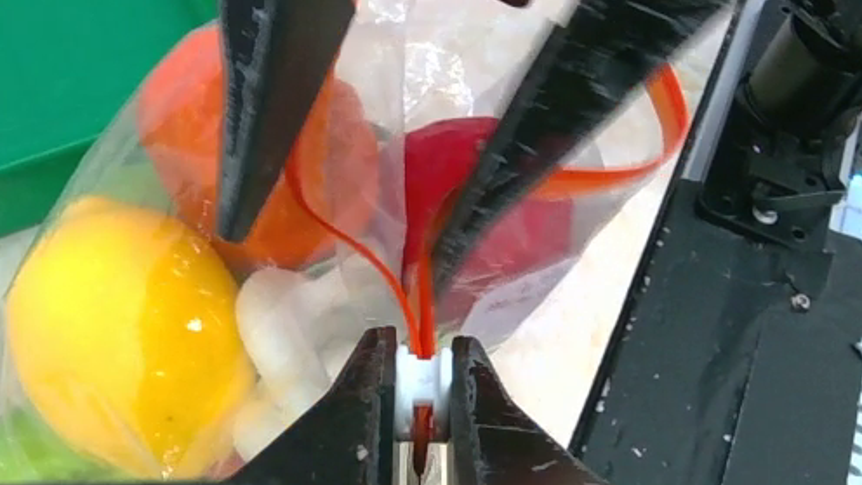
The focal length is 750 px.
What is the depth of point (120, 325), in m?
0.197
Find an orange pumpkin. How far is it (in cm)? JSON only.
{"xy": [181, 96], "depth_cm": 22.0}
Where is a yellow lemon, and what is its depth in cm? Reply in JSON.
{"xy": [131, 362], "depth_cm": 19.6}
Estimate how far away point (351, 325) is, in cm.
19.9
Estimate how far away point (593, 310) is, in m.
0.372
